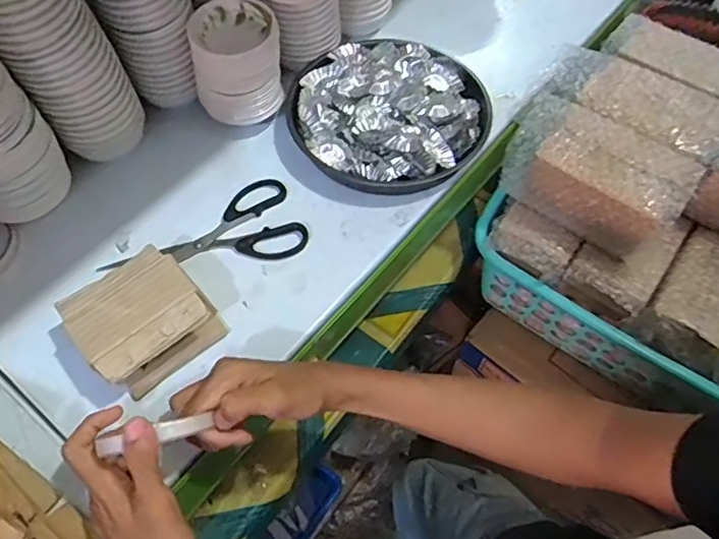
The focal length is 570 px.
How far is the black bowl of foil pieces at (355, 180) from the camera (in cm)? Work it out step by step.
Edge pixels: (285, 115), (492, 115)
Physical size ≈ 22.7 cm
Apparent size = 492 - 285 = 207 px
Depth = focal length × physical size / apparent size = 570 × 22.7 / 207 = 62.5 cm
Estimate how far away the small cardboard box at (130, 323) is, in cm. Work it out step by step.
Edge pixels: (85, 360), (192, 281)
Physical size ≈ 11.4 cm
Apparent size = √((192 - 85)² + (360 - 281)²) = 133 px
Depth = focal length × physical size / apparent size = 570 × 11.4 / 133 = 48.9 cm
